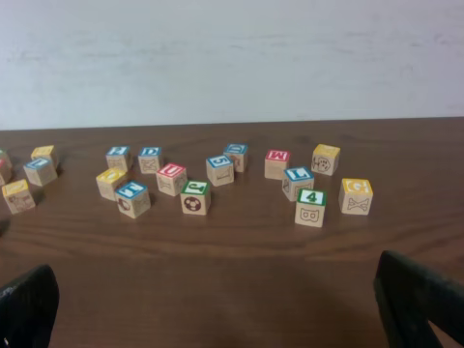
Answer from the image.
Prompt: Give the straight-line distance between the cube at pixel (357, 189) and the tool tip. A rough figure will do.
Response: around 12 inches

